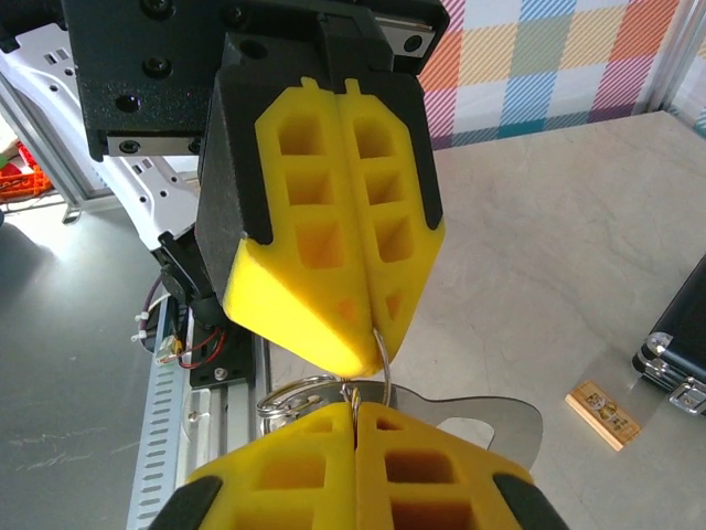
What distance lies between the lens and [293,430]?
0.079m

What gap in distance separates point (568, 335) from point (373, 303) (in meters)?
0.449

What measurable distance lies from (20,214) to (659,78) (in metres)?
1.114

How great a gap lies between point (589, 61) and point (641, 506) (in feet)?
2.209

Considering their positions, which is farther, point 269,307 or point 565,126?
point 565,126

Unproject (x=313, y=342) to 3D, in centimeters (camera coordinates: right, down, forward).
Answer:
(-0.7, 1.7, 9.5)

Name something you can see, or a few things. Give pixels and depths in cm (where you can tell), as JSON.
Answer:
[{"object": "keyring", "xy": [385, 368]}, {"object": "small tan wooden block", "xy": [601, 415], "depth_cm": 39.6}]

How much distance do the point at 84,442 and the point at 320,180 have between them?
0.474m

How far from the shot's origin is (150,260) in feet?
1.989

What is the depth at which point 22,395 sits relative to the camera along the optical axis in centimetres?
47.6

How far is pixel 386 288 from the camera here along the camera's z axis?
0.095 meters

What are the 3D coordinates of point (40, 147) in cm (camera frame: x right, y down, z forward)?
(-46.0, -17.8, 64.2)

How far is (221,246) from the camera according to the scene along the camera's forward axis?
4.01 inches

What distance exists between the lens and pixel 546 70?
718mm

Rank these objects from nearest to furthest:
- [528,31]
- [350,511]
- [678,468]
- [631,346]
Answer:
[350,511], [678,468], [631,346], [528,31]

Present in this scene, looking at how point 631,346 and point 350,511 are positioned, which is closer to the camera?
point 350,511

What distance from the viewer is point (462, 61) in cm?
67.9

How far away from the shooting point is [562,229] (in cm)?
57.8
